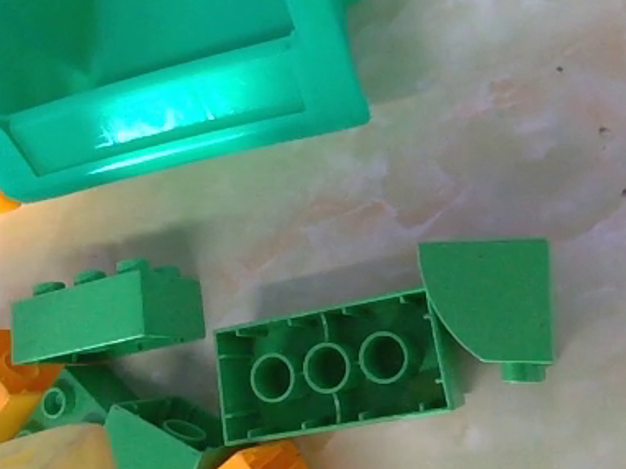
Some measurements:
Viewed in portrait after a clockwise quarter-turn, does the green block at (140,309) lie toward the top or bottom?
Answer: top
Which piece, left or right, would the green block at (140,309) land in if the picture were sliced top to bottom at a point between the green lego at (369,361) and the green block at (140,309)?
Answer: left
